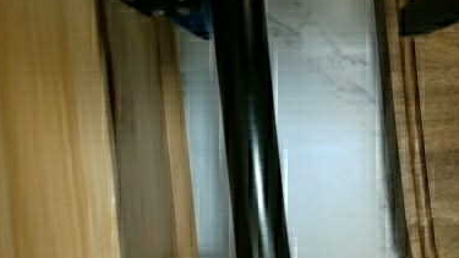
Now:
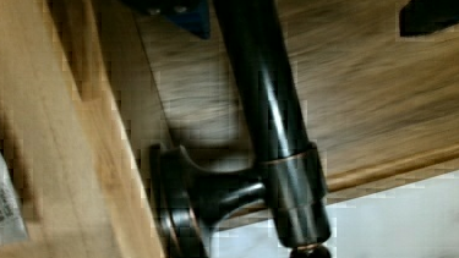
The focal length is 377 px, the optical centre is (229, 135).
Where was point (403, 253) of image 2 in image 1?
out of view
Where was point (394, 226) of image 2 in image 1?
out of view
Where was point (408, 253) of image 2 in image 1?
out of view
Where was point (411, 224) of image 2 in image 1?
out of view
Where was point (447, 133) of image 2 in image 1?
out of view
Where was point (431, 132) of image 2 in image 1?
out of view
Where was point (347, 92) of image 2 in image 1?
out of view
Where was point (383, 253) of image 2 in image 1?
out of view
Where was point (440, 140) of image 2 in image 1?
out of view
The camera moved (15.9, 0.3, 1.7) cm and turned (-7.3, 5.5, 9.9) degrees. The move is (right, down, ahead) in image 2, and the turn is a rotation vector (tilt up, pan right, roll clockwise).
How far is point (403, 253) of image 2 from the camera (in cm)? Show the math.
Same point in image 1: out of view, so can't triangulate
Depth by eye ≈ 24.0 cm
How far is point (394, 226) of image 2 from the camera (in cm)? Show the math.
Same point in image 1: out of view, so can't triangulate
Depth by eye ≈ 23.7 cm
